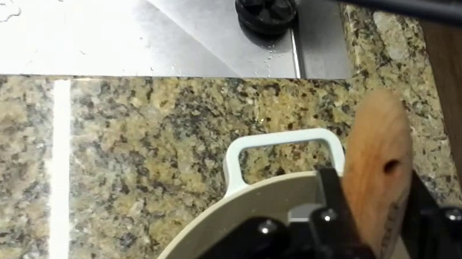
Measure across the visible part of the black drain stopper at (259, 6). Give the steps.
True size: about 8.4 cm
Opposite edges: (235, 0), (295, 16)
Apparent size = sqrt((295 - 235)^2 + (16 - 0)^2) = 62 px
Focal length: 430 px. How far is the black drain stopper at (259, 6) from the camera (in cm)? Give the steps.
Depth = focal length * true size / apparent size = 430 * 8.4 / 62 = 58.3 cm
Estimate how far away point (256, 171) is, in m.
0.38
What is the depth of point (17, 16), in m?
0.52
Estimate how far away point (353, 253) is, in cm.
10.1
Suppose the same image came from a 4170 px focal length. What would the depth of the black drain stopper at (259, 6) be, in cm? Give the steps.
Depth = focal length * true size / apparent size = 4170 * 8.4 / 62 = 565.0 cm
